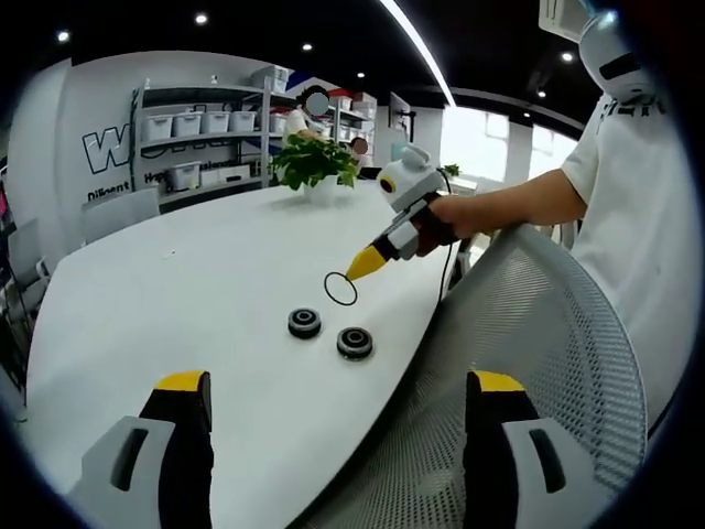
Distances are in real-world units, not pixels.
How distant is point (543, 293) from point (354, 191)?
1.294 m

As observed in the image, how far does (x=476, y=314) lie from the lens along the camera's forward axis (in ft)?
0.862

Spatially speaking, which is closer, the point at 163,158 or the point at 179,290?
the point at 179,290

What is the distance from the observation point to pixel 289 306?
13.50 inches

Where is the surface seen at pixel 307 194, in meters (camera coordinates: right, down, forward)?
(-0.172, -0.322, 0.968)

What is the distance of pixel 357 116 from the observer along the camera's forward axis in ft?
12.239

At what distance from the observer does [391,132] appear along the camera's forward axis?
5076 mm

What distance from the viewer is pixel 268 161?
2477 millimetres

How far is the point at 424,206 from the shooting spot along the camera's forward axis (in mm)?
263

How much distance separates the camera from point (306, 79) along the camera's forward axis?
10.037 ft

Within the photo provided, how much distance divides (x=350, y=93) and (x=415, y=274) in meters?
5.088

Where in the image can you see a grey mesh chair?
(529, 332)

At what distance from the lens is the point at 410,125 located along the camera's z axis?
2.011 meters

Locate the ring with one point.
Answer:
[339,274]

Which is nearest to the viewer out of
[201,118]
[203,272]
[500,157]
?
[203,272]

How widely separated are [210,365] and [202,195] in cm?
279.1

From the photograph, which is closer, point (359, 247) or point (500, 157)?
point (359, 247)

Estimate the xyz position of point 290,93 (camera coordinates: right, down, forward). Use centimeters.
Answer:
(-93.9, -288.0, 294.8)

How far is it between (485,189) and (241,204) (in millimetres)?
5598
